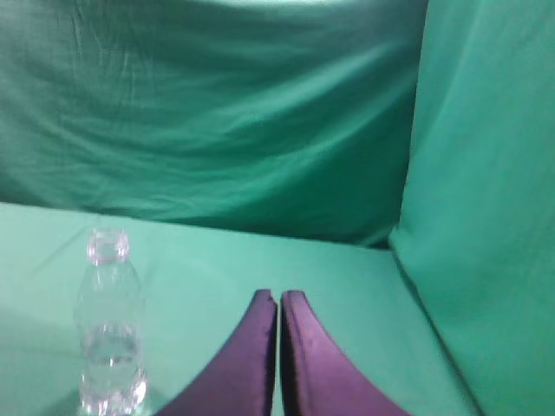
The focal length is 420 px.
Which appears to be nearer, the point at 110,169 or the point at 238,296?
the point at 238,296

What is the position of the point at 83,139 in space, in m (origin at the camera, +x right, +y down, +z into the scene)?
(-0.303, -0.082, 0.663)

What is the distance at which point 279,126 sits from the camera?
0.62m

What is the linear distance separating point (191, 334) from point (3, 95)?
0.48m

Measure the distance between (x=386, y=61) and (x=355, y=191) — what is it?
194mm

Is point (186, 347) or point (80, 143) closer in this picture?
point (186, 347)

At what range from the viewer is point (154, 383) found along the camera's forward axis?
1.263ft

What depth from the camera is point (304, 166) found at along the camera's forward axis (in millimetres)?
637

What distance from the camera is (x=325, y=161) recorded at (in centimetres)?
62.9

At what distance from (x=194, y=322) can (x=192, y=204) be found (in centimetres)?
25.0

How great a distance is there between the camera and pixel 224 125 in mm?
635

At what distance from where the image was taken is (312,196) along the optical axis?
25.71 inches

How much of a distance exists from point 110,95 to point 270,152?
251 millimetres

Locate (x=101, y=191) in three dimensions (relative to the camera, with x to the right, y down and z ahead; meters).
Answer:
(-0.283, -0.001, 0.678)

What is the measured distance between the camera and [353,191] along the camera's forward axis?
650 mm

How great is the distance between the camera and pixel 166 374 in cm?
39.5

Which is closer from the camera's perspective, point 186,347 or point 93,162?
point 186,347

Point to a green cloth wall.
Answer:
(486,191)
